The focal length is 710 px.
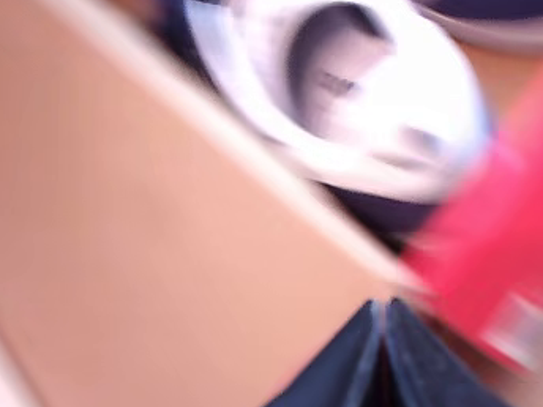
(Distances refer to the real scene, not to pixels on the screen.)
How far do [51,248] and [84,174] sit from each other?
0.051 meters

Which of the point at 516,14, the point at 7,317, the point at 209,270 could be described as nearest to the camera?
the point at 209,270

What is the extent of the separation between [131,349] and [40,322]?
0.257ft

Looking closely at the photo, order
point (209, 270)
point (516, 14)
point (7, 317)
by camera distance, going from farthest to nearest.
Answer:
point (7, 317) → point (516, 14) → point (209, 270)

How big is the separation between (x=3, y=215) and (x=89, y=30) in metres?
0.127

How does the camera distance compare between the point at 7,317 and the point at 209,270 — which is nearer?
the point at 209,270

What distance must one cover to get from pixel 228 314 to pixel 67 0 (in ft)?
0.489

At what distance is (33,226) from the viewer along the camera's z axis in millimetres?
350

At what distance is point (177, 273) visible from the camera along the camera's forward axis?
271 mm

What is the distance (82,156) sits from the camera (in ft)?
1.007

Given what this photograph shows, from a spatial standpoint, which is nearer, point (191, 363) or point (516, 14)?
point (191, 363)

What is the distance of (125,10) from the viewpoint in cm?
45.9

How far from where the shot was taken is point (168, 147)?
0.263 m

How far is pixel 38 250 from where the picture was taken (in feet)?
1.146

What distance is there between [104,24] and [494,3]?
17.8 centimetres

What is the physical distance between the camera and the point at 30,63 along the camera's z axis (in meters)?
0.331

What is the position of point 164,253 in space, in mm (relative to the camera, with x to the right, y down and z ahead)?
(-39, 18, 275)

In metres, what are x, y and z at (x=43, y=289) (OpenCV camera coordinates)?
(-0.104, 0.040, 0.352)

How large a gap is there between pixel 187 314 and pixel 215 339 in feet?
0.053

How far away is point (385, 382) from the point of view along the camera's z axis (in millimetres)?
115

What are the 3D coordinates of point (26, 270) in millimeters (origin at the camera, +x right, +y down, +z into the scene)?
(-116, 32, 363)

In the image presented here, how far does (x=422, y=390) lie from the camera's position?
0.095 m
